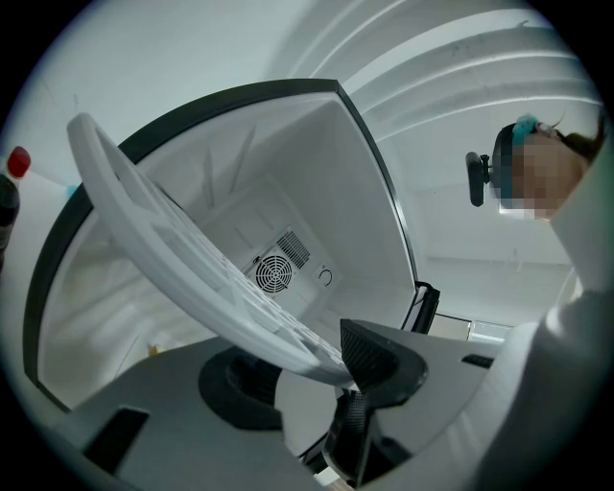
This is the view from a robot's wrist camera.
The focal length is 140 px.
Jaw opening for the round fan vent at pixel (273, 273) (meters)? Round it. 0.08 m
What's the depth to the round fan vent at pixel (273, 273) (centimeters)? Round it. It's 30 cm away.
